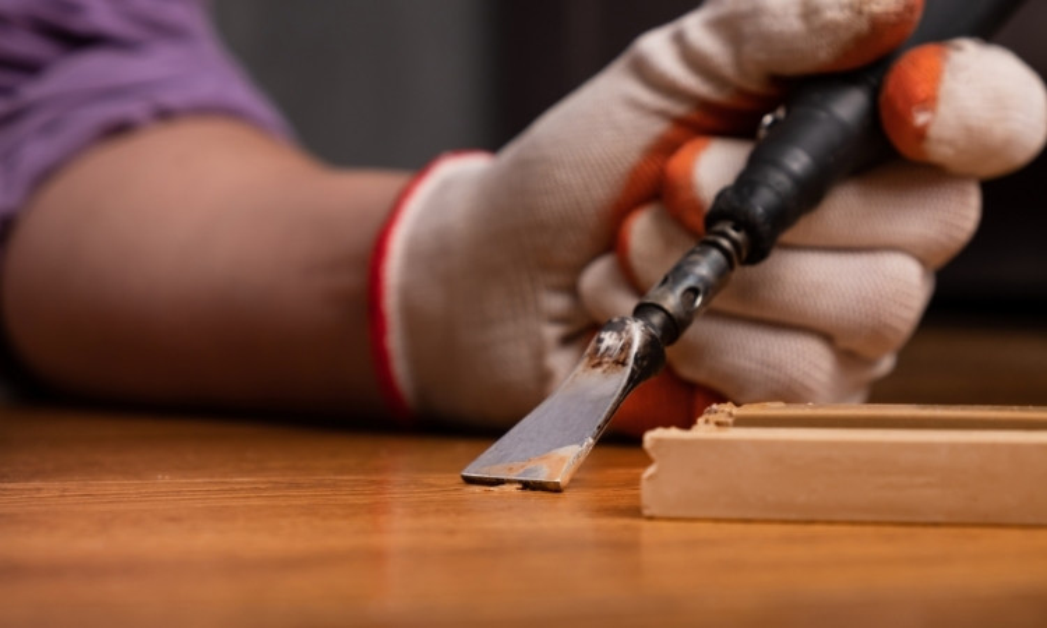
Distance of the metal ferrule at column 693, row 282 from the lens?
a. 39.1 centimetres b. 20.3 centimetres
a.

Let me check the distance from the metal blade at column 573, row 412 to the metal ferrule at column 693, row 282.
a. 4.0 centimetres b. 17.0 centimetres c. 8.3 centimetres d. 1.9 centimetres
a.

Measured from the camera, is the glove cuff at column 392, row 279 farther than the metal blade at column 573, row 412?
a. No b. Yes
b.

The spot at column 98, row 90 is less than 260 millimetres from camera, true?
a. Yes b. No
b.

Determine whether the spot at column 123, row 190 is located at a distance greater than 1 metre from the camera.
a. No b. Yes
a.

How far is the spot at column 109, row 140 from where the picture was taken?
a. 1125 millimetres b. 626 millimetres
b.

